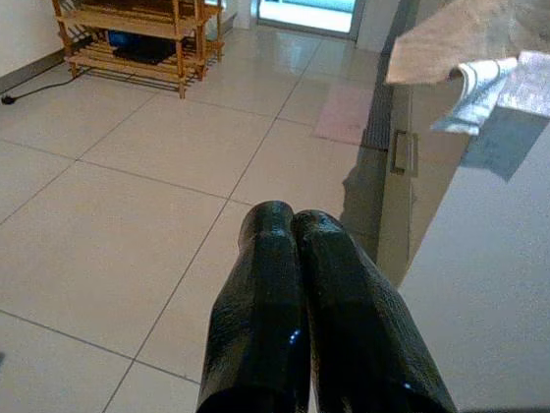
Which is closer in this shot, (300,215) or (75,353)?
(300,215)

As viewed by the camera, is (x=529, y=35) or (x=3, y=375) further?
(x=3, y=375)

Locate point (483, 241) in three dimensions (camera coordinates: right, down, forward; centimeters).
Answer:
(27.7, 4.6, 53.5)

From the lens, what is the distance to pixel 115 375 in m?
0.797

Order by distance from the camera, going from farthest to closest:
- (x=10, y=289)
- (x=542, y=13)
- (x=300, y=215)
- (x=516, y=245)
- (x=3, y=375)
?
(x=10, y=289) → (x=3, y=375) → (x=516, y=245) → (x=542, y=13) → (x=300, y=215)

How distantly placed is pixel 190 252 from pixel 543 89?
84.7 cm

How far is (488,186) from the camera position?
0.480 meters

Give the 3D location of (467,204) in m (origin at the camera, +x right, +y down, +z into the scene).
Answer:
(0.243, -0.003, 0.505)

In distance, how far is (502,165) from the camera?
45.9 centimetres

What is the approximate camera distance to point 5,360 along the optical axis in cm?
80.0

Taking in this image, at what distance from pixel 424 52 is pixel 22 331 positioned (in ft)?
3.053

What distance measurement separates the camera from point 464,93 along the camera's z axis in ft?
1.190

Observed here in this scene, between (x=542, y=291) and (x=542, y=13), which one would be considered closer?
(x=542, y=13)

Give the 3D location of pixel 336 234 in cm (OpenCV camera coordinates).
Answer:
(1.2, 0.6, 7.9)

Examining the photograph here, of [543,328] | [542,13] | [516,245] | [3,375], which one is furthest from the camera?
[3,375]

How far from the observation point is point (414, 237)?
2.013ft

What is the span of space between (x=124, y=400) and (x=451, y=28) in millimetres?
809

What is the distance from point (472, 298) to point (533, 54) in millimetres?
376

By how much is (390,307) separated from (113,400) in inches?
33.50

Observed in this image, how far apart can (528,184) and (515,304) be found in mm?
214

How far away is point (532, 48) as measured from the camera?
35.2cm

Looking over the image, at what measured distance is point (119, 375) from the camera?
798 mm

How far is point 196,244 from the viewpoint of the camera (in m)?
1.054
